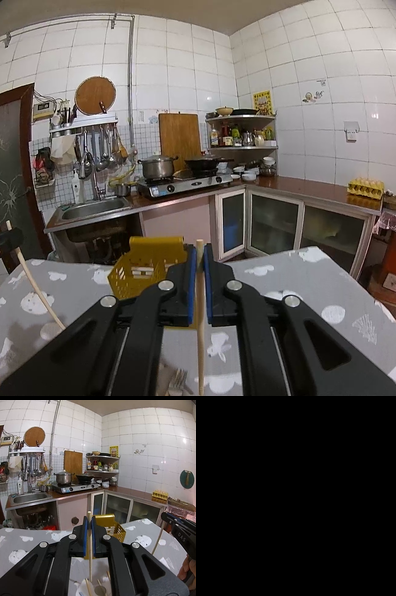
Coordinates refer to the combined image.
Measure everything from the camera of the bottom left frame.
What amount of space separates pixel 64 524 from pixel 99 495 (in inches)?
30.12

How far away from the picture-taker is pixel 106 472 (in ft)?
6.14

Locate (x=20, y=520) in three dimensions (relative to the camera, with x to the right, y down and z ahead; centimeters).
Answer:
(-126.2, 39.0, 111.0)

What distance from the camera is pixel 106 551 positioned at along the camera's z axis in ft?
0.21

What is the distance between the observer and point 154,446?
4.530 ft

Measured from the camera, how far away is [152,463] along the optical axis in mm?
1499

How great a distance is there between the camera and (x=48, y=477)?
1355 mm

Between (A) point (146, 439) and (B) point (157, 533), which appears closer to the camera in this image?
(B) point (157, 533)

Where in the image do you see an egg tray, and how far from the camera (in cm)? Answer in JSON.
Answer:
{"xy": [160, 495], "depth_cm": 130.0}

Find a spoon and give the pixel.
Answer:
(99, 590)

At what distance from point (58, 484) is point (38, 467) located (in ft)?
1.44

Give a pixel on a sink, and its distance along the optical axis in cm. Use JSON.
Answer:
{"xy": [30, 498], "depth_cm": 91.8}

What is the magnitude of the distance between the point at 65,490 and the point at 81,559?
37.88 inches

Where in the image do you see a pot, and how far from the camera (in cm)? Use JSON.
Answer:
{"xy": [63, 478], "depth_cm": 121.9}

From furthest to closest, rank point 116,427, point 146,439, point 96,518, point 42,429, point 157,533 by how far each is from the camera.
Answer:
point 116,427 > point 146,439 > point 42,429 > point 157,533 > point 96,518

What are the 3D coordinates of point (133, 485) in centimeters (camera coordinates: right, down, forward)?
(75.4, -26.3, 188.1)

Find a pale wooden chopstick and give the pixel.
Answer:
(89, 550)

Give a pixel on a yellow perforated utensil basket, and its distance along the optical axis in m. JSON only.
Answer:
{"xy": [111, 528], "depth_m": 0.386}

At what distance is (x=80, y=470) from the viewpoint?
183.1cm

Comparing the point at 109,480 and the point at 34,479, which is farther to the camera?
the point at 109,480

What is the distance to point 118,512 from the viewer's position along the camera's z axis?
1.60m

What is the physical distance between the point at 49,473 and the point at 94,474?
1.07m

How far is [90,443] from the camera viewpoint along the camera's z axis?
6.191ft
